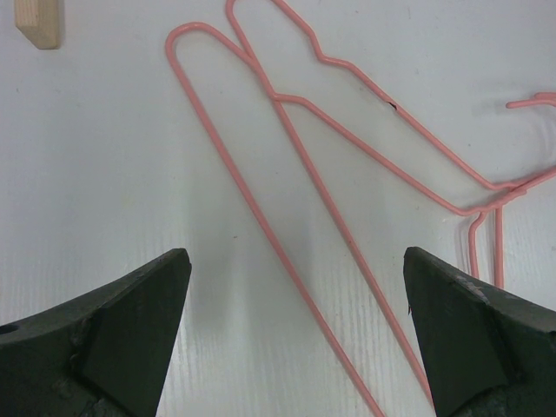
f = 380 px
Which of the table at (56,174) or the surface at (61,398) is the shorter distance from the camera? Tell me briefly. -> The surface at (61,398), it seems.
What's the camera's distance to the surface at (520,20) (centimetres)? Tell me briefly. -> It's about 26.8 cm away.
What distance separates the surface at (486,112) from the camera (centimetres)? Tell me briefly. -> The surface at (486,112) sits about 25.4 cm away.
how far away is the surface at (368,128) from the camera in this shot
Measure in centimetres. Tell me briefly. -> Around 24.6 cm.
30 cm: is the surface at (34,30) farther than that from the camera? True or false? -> false
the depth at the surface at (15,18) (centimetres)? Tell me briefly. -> Maybe 21.8 cm.
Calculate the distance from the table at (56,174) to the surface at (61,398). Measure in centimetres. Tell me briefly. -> ~18.8 cm
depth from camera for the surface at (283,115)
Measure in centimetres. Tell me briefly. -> It's 24.1 cm away.
